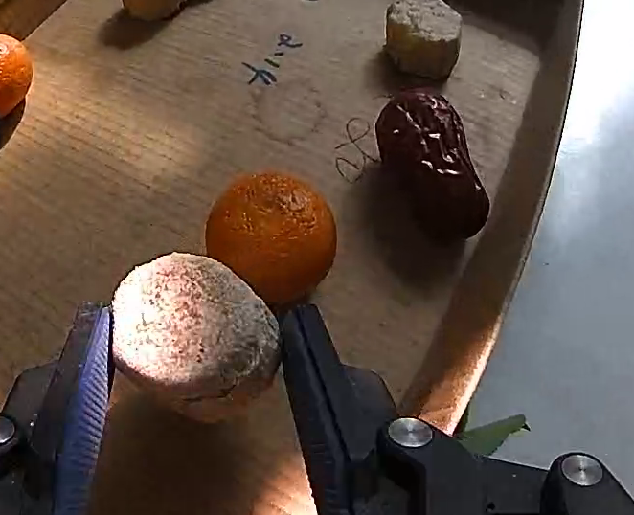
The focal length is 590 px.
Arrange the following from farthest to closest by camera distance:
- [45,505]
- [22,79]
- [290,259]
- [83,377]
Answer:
1. [22,79]
2. [290,259]
3. [83,377]
4. [45,505]

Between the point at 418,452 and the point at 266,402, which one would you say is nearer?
the point at 418,452

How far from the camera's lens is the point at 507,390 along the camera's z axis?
150mm

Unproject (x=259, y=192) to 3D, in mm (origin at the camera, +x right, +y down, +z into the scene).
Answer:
(-14, -16, 142)

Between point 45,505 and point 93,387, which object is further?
point 93,387

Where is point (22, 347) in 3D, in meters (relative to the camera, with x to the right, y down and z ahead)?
(-0.080, 0.027, 0.148)

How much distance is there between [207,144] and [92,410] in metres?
0.109

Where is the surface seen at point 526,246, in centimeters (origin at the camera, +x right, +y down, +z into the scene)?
(4.7, -0.1, 12.6)

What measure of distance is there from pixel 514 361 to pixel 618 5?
171 millimetres

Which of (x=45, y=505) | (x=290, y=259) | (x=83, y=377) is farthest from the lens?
(x=290, y=259)

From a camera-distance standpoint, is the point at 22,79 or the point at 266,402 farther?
the point at 22,79

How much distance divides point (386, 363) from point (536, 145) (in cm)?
7.3

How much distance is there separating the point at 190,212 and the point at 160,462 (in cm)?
7.2

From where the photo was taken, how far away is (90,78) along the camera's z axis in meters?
0.195

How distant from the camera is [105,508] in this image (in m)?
0.131

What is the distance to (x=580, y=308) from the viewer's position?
0.527 ft

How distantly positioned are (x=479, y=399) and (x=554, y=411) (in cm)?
2.2

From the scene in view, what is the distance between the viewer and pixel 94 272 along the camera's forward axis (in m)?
0.160

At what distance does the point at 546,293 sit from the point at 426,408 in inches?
2.26

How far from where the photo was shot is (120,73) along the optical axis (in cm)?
19.5

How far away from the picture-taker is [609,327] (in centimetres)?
15.8

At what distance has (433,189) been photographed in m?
0.154

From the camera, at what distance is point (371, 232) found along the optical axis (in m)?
0.168
